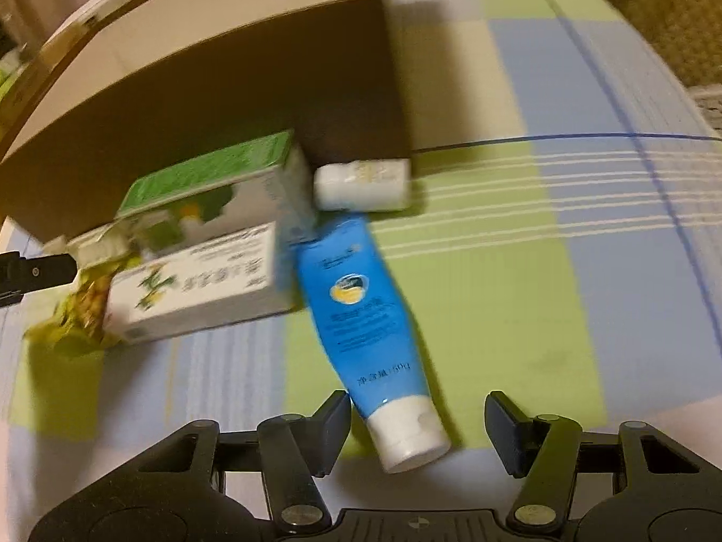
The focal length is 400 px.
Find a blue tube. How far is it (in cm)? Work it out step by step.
Pixel: (365, 309)
Opposite edges: (330, 362), (412, 326)
Size in pixels = sqrt((412 - 330)^2 + (362 - 326)^2) = 90 px
Physical size ≈ 3.7 cm
Distance from the camera = focal length * physical size / size in pixels = 400 * 3.7 / 90 = 16.4 cm
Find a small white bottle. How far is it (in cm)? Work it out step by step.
Pixel: (362, 183)
Opposite edges: (313, 188), (410, 185)
Size in pixels = sqrt((410 - 313)^2 + (188 - 185)^2) = 97 px
Physical size ≈ 5.2 cm
Distance from the camera = focal length * physical size / size in pixels = 400 * 5.2 / 97 = 21.4 cm
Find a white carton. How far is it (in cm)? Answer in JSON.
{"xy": [201, 283], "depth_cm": 18.3}
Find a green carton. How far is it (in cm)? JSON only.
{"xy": [216, 186], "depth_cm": 17.1}
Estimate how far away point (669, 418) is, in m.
0.16
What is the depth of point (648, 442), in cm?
7.7
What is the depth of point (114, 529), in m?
0.04
